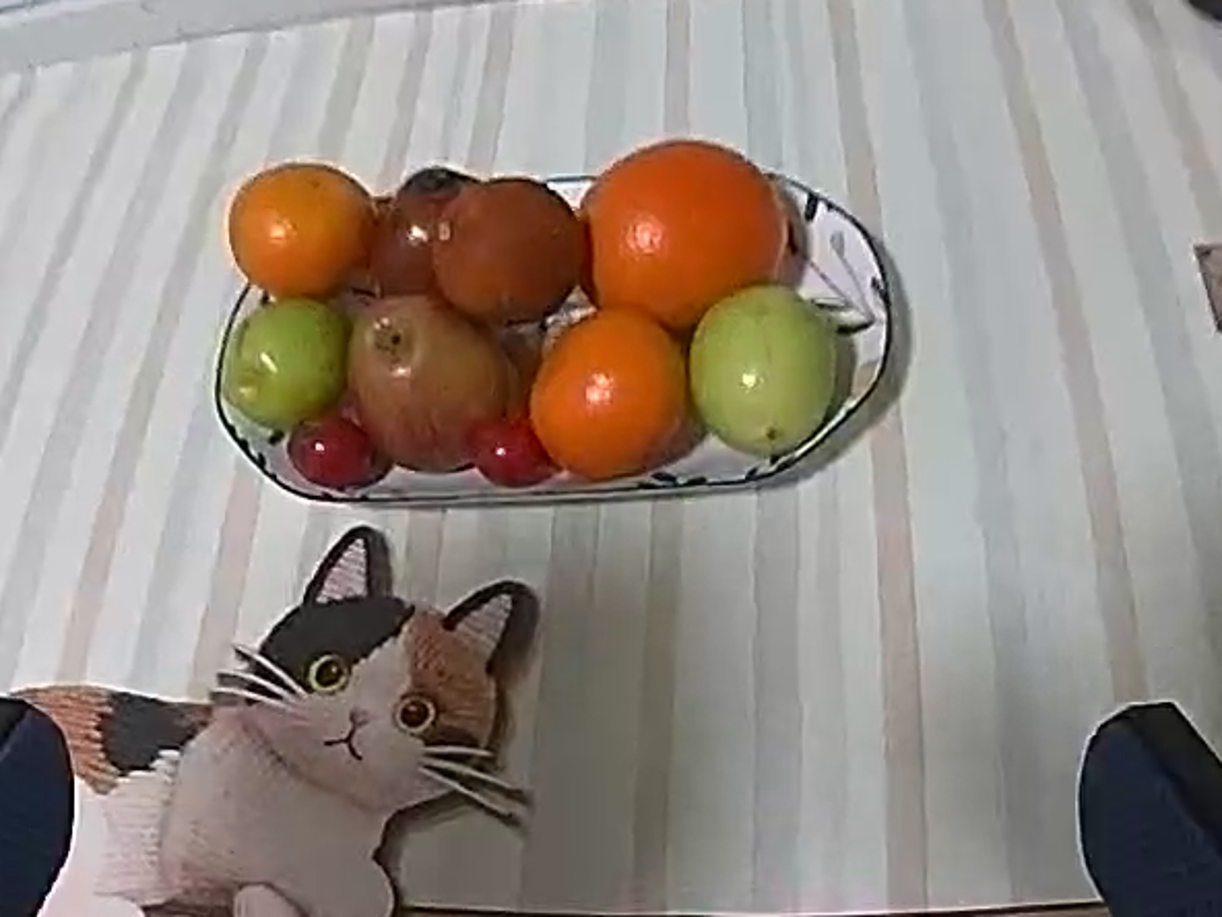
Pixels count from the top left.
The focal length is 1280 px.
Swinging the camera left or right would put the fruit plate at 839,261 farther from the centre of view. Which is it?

left

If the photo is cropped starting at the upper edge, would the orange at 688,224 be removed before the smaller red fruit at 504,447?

yes

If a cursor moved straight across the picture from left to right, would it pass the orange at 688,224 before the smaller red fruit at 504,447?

no

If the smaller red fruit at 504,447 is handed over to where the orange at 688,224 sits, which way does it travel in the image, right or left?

right

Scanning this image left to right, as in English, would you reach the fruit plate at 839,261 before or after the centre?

after

